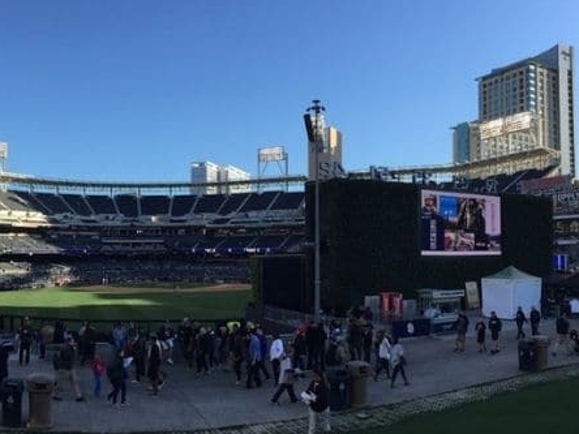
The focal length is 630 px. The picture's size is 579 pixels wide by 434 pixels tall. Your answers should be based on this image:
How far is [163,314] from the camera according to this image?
3780 centimetres

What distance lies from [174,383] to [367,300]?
15521mm

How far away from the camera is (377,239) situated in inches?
1301

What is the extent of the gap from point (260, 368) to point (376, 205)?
17.8 meters

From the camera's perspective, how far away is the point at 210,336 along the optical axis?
60.0 ft

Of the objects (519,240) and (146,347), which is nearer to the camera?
(146,347)

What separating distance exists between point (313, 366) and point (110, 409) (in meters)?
6.31

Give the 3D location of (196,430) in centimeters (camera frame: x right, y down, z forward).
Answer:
(-188, 431, 1264)

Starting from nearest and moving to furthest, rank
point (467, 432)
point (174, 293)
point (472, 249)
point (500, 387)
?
1. point (467, 432)
2. point (500, 387)
3. point (472, 249)
4. point (174, 293)

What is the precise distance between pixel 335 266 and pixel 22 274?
172 ft

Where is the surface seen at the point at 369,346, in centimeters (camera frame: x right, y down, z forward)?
(252, 406, 1968)

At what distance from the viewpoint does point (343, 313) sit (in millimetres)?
31253

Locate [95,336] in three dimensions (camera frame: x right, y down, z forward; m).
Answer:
(-5.87, 3.64, 19.04)

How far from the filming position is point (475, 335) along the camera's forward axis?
86.1 ft

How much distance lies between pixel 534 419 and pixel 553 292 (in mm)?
27087

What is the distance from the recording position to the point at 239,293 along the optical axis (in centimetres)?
5575

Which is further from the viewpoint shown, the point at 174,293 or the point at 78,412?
the point at 174,293

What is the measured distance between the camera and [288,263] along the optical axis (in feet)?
113

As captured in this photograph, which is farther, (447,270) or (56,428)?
(447,270)

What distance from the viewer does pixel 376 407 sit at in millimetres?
14468

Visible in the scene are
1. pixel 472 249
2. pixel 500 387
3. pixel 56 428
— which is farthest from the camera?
pixel 472 249

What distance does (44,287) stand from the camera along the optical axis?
6893 centimetres

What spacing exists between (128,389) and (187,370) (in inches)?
110
